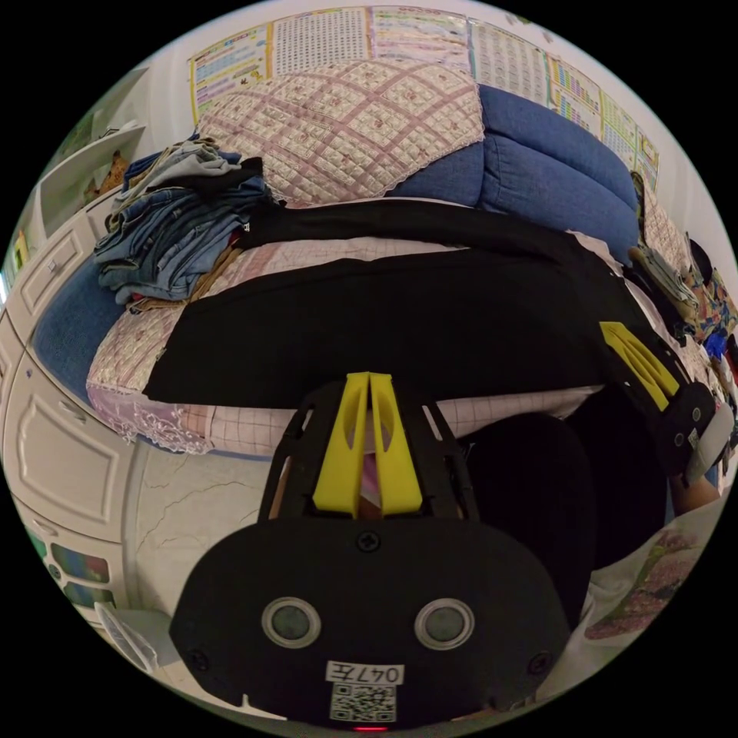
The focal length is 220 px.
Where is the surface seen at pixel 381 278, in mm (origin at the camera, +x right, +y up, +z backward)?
(16, 180, -377)

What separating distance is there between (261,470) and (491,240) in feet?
4.277

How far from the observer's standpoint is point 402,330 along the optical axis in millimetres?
310

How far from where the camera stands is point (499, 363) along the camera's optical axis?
28.2cm

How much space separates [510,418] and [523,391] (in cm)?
4.6

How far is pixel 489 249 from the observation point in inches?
18.45

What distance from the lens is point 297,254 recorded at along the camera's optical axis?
0.472 metres

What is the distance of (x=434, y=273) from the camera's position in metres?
0.389

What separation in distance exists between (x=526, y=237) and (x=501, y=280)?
0.333 meters

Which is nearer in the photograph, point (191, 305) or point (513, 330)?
point (513, 330)

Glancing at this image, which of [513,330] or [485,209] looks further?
[485,209]

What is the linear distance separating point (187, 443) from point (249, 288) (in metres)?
0.346

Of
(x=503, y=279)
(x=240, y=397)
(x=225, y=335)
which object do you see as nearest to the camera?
(x=240, y=397)

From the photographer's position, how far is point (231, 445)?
25.8 cm

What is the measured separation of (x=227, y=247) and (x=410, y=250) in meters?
0.556

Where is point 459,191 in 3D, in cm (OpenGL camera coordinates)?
(36.7, 78.3, -67.8)

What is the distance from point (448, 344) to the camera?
0.974ft

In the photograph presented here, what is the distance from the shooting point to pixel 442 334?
0.306 meters

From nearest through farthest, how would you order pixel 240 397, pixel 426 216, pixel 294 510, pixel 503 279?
pixel 294 510 < pixel 240 397 < pixel 503 279 < pixel 426 216

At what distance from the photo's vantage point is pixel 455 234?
1.591 ft

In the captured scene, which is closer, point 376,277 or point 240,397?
point 240,397

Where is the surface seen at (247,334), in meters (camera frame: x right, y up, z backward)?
(-0.209, 0.068, -0.320)

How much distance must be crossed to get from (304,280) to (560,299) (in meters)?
0.559
